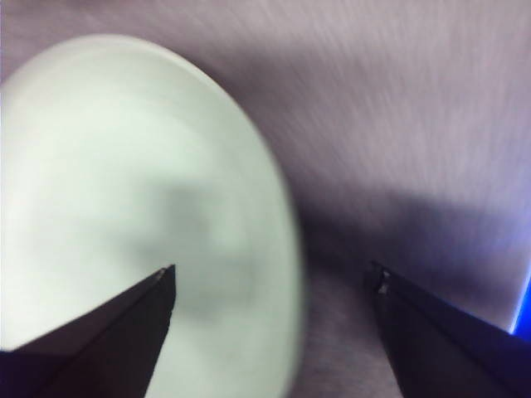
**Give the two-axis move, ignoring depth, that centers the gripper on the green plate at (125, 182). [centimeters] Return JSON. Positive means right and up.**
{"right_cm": -7.1, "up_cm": 1.5}

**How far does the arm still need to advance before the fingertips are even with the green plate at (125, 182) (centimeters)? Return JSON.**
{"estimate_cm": 6.0}

